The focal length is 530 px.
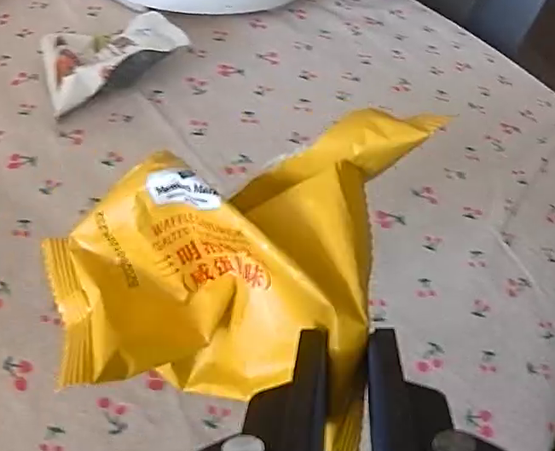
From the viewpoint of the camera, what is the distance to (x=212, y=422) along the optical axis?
0.213m

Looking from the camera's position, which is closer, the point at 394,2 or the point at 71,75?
the point at 71,75

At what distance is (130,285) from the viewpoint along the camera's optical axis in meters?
0.140

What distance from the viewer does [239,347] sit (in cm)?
12.6

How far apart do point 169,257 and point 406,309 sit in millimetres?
163

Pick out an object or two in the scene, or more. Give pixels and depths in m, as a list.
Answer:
- yellow snack bag [215, 285]: 0.129 m

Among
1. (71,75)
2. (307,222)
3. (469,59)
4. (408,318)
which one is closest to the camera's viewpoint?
(307,222)

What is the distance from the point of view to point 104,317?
0.135 meters

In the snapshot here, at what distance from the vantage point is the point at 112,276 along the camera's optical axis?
140 mm

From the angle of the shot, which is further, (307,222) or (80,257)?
(80,257)

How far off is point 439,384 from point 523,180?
0.563ft

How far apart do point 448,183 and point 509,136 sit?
9.0 centimetres

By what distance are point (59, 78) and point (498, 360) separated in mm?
302

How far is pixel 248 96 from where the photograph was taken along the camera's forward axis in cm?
34.1

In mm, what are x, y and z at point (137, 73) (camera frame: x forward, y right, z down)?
(331, -95, -99)

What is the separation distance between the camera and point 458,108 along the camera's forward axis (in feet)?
1.239

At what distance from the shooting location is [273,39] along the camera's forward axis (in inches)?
15.16

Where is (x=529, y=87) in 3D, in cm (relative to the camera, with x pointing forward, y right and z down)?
(41.9, 22.4, -12.5)
